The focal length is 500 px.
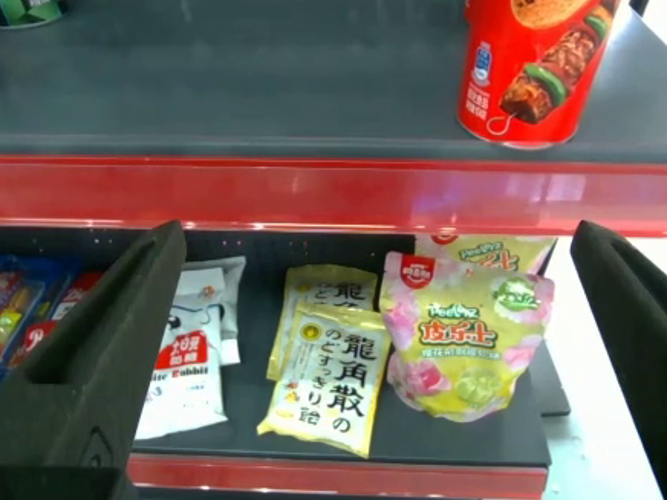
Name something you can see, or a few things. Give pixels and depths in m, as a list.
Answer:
- red can [537, 58]: 0.232 m

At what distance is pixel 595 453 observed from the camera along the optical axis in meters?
1.102

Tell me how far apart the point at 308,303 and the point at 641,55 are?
0.478 m

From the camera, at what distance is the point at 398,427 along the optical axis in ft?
1.985

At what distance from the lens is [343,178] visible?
0.863ft

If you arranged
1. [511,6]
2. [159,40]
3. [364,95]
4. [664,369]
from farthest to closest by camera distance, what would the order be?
[159,40] > [364,95] > [511,6] > [664,369]

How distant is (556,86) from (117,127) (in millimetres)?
234

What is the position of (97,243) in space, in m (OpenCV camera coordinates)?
(-0.354, -0.009, 0.747)

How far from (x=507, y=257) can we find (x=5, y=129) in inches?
19.35

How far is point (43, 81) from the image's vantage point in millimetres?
331

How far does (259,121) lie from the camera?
286 mm

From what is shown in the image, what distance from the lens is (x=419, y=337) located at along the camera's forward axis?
54.6cm

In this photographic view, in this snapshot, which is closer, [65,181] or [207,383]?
[65,181]

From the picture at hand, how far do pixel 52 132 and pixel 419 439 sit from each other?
50.3 centimetres

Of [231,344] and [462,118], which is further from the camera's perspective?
[231,344]

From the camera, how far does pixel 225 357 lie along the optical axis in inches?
25.38

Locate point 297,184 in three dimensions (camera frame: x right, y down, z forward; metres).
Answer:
(-0.019, -0.034, 0.264)

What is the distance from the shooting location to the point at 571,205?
273 mm
